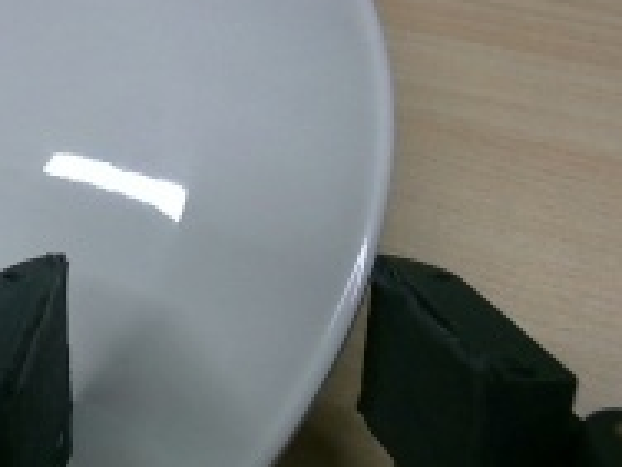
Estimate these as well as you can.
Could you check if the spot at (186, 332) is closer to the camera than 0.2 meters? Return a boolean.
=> True
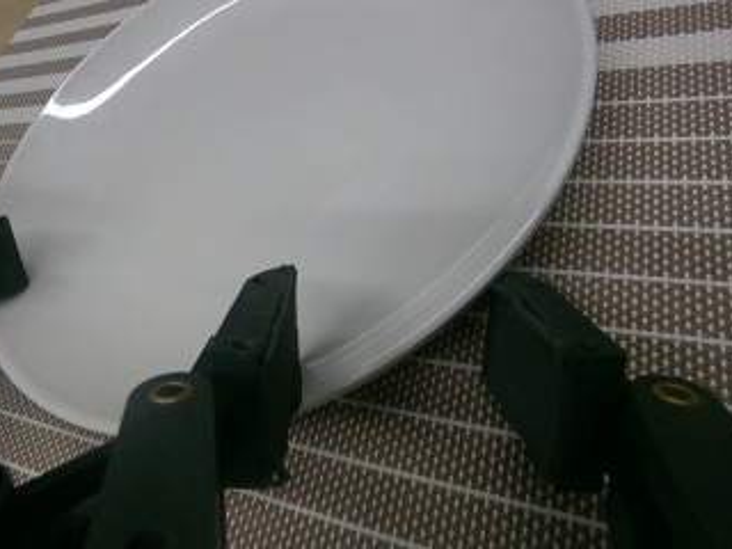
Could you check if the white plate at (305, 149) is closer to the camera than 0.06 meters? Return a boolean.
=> False
